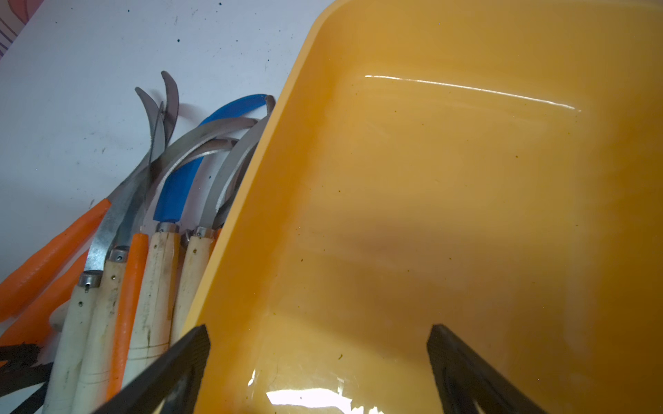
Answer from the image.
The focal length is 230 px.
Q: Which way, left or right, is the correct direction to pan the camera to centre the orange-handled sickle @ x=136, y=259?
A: left
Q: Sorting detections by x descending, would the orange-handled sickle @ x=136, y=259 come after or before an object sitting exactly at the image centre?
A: after
